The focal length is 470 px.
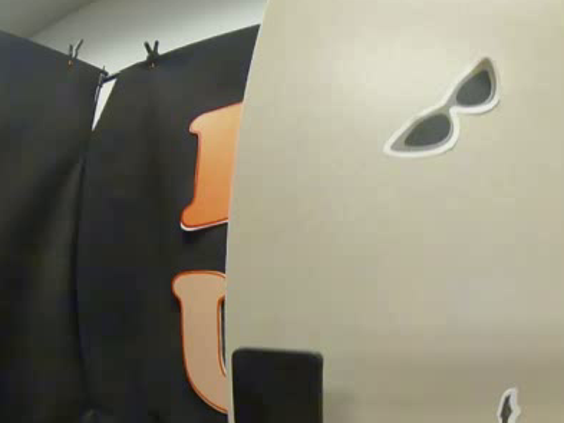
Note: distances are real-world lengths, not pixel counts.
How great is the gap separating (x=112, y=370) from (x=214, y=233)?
393 millimetres

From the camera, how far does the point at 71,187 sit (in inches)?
40.78

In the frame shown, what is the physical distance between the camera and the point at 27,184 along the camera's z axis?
95.2 centimetres

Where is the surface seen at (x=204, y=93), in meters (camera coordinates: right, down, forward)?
(-0.176, -0.295, 0.983)

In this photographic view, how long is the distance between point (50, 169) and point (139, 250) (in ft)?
1.130

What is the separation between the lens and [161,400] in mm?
819

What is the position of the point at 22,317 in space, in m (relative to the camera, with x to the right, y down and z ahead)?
(-0.552, 0.194, 0.855)

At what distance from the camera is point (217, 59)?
3.328 feet

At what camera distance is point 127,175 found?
1014 mm

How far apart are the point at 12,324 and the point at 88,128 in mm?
559

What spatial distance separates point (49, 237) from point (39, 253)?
4.6 centimetres

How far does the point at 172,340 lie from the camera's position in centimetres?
83.1

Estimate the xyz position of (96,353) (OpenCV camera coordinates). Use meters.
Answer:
(-0.404, 0.302, 0.902)

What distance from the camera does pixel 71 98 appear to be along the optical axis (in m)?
1.097

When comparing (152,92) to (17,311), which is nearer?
(17,311)

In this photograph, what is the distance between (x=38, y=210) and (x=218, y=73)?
19.57 inches

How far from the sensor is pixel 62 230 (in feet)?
3.239

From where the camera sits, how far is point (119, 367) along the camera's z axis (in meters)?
0.875

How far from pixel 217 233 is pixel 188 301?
0.147 m
